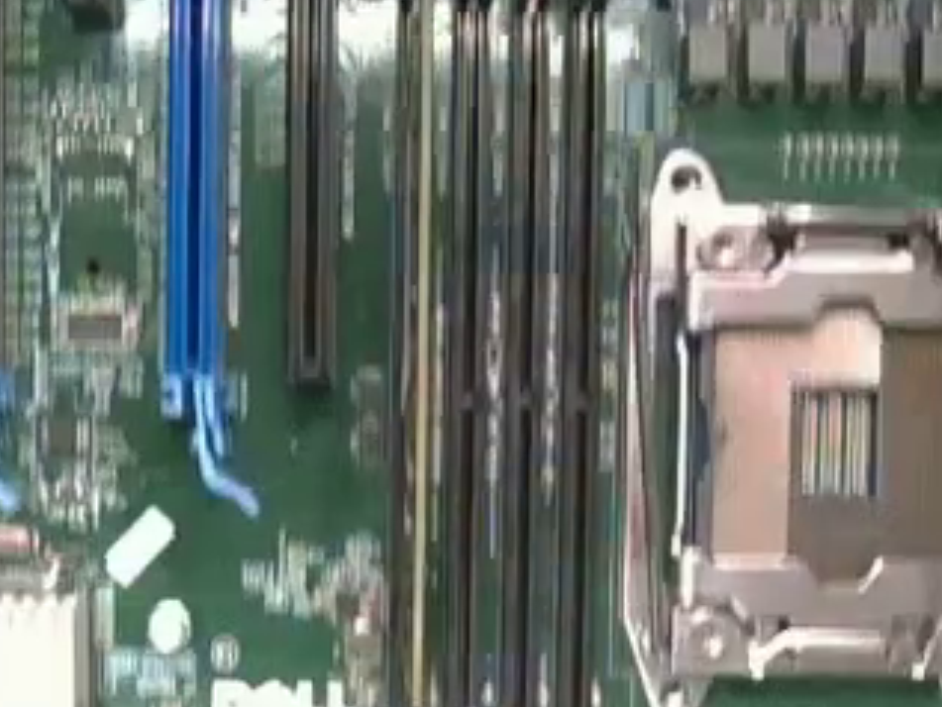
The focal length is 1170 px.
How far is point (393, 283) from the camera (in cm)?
21.3
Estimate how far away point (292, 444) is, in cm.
21.4
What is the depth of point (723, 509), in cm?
21.2
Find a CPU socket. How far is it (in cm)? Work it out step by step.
Location: (836, 366)
Endpoints: (832, 209), (832, 675)
Size in the image = 675 − 209 = 466 px
Actual size ≈ 8.5 cm
Distance = focal length × actual size / size in the image = 1170 × 8.5 / 466 = 21.3 cm
